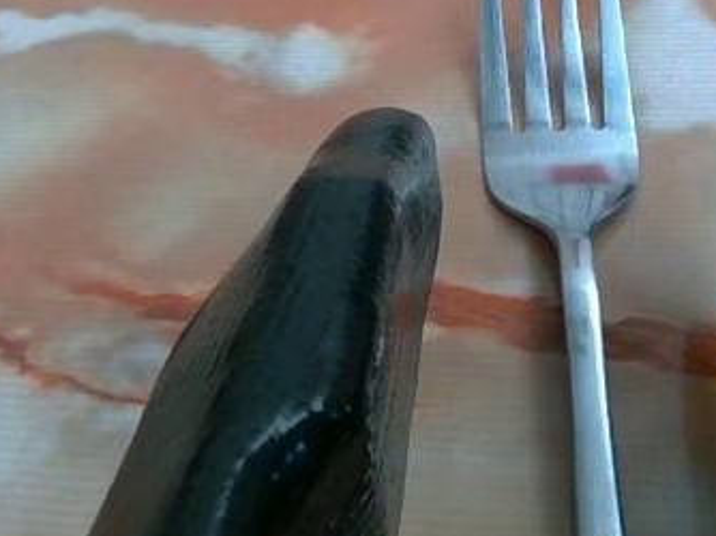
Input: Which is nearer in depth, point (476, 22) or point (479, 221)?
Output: point (479, 221)
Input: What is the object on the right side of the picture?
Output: It is a metal fork.
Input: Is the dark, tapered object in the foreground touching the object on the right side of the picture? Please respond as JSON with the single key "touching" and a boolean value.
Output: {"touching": false}
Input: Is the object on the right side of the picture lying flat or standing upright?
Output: Lying flat
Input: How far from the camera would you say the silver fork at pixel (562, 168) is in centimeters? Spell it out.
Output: twelve centimetres
